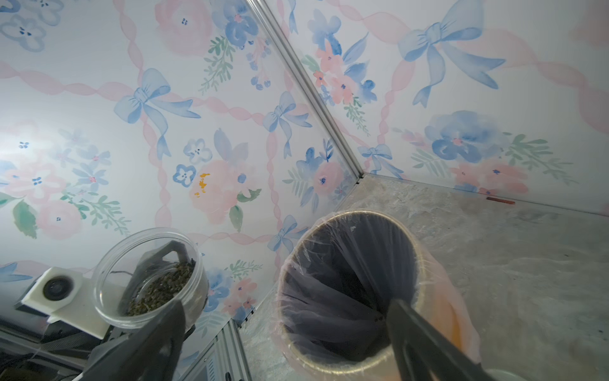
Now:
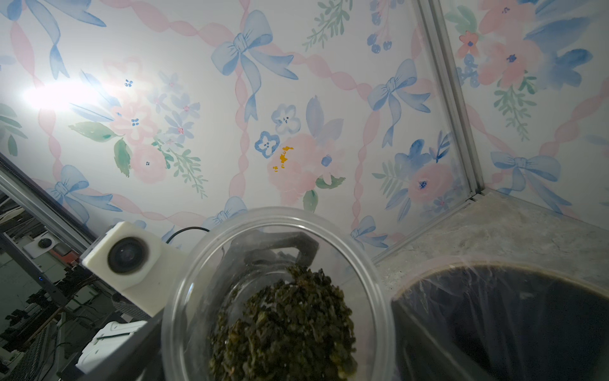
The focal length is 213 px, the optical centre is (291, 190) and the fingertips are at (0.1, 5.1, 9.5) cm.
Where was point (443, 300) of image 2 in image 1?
[319, 249]
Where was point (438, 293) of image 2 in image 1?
[314, 245]
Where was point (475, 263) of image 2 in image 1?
[329, 219]
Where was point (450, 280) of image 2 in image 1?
[319, 235]
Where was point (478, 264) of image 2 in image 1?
[330, 219]
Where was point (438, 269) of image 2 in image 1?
[312, 230]
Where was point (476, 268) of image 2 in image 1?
[329, 222]
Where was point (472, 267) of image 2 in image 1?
[328, 222]
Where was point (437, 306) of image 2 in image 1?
[316, 255]
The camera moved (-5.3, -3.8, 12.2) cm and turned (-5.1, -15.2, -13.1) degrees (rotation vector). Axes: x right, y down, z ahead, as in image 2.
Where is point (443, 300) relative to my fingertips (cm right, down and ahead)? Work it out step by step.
Match in image 1: (319, 249)
Lens distortion: small
Corrected for the turn = (319, 249) rotated by (5.1, 15.2, 13.1) degrees = (365, 244)
Shift in x = 365 - 443 = -78 px
Pixels from centre = 365 - 291 = 74 px
Depth = (focal length * move right - pixels from centre * move ahead) / shift = (213 * (-5.3) - 74 * 12.2) / (-78) = (-1128.9 - 902.8) / (-78) = -2031.7 / (-78) = 26.0 cm
Right of the camera ≈ 18.7 cm
Down from the camera ≈ 12.5 cm
From the fingertips = (right, down, depth) - fingertips = (18.7, 12.5, 26.0) - (0.1, 5.1, 9.5) = (18.6, 7.4, 16.5) cm
If I closed now, would that point be between the fingertips? no
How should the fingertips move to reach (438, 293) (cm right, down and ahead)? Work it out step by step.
Match in image 1: (314, 245)
Lens distortion: small
Corrected for the turn = (314, 245) rotated by (5.1, 15.2, 13.1) degrees = (361, 238)
Shift in x = 361 - 438 = -77 px
Pixels from centre = 361 - 291 = 70 px
Depth = (focal length * move right - pixels from centre * move ahead) / shift = (213 * (-5.3) - 70 * 12.2) / (-77) = (-1128.9 - 854) / (-77) = -1982.9 / (-77) = 25.8 cm
Right of the camera ≈ 17.9 cm
Down from the camera ≈ 11.5 cm
From the fingertips = (right, down, depth) - fingertips = (17.9, 11.5, 25.8) - (0.1, 5.1, 9.5) = (17.8, 6.4, 16.3) cm
If I closed now, would that point be between the fingertips? no
